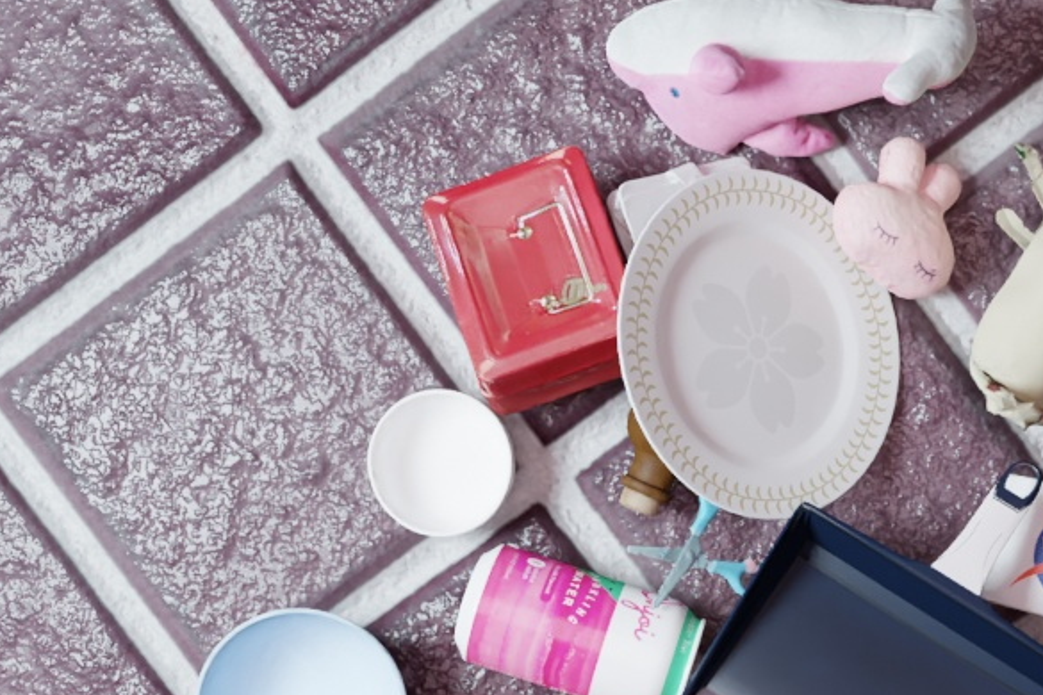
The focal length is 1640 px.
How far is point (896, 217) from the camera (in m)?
1.141
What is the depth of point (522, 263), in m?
1.100
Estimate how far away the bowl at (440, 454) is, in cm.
118.5
